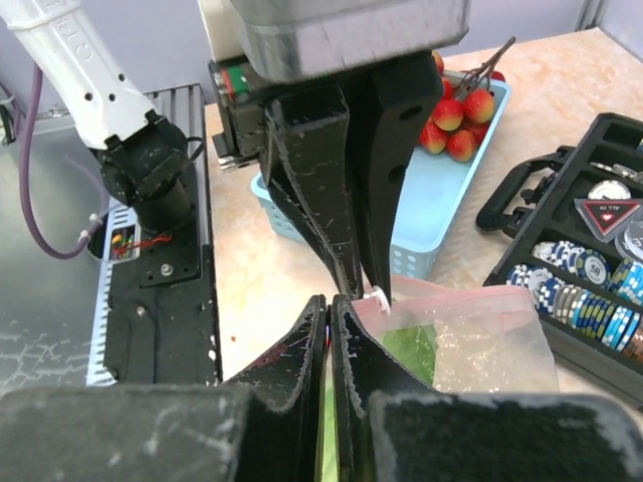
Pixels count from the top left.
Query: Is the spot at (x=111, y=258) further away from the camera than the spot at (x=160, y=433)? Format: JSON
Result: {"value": true}
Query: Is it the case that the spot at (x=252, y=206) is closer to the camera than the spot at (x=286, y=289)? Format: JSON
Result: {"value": false}
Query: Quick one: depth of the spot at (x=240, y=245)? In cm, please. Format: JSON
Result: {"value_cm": 53.0}
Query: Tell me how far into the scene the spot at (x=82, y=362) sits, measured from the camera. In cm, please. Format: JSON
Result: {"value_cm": 44.9}
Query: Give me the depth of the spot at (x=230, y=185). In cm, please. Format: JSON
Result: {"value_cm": 59.6}
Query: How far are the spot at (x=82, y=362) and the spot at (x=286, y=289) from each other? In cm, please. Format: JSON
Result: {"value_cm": 21.9}
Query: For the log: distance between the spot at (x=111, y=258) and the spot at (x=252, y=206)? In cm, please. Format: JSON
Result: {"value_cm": 18.1}
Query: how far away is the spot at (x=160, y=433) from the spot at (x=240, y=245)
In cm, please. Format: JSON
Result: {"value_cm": 50.5}
